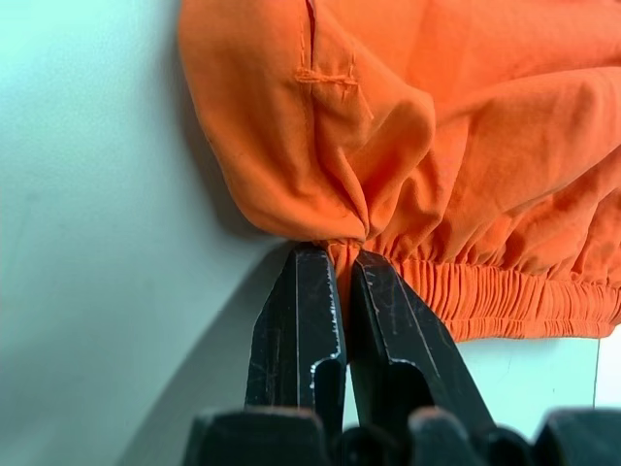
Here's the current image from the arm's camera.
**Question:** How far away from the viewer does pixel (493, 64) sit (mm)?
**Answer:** Close to 99 millimetres.

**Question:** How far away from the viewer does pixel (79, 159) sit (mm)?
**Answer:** Close to 73 millimetres.

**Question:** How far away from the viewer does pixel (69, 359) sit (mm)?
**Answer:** Close to 77 millimetres.

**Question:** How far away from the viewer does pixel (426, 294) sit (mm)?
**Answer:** Close to 109 millimetres.

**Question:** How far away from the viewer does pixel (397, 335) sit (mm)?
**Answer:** Close to 64 millimetres.

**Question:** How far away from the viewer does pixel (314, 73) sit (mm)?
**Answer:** Close to 67 millimetres.

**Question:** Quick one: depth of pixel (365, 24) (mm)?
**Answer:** Maybe 86 millimetres.

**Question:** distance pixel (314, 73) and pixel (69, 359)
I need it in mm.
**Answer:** Straight line: 73 millimetres.

